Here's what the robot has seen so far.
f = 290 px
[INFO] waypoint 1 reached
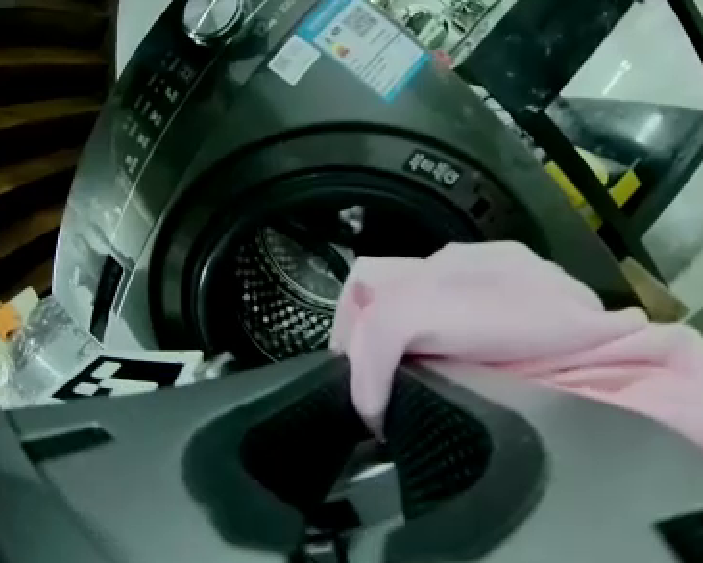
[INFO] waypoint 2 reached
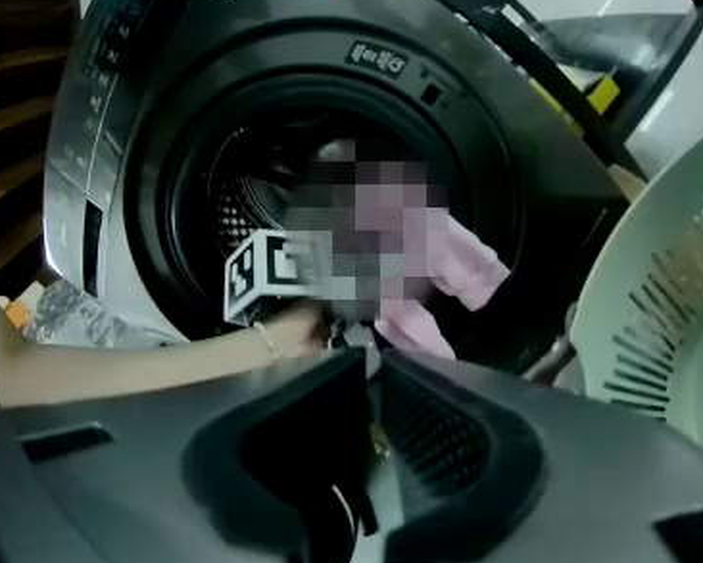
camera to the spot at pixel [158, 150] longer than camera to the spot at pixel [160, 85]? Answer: yes
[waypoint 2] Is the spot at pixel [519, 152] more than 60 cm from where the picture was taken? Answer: no
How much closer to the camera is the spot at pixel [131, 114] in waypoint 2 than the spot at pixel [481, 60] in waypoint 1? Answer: 7.4 cm
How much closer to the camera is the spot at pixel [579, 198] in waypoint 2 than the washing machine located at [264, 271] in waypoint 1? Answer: 46.7 cm
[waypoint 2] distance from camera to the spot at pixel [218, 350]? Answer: 22.8 cm
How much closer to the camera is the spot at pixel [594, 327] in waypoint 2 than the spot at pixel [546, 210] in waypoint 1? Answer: 8.8 cm
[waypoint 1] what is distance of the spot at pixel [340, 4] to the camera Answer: 18.4 cm
